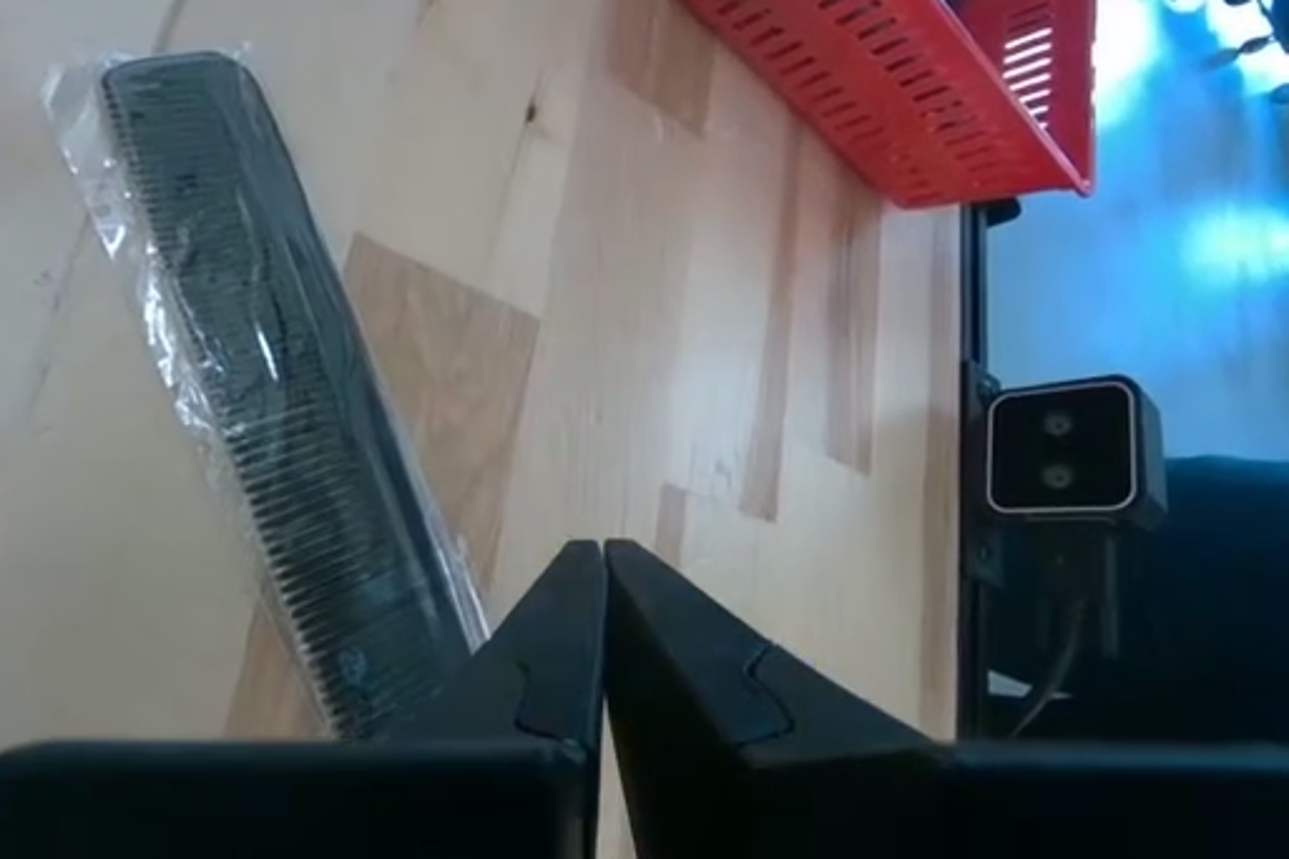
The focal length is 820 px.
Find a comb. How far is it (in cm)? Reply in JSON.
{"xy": [363, 578], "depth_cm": 14.8}
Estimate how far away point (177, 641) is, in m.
0.130
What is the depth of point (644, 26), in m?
0.222
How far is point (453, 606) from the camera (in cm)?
16.0
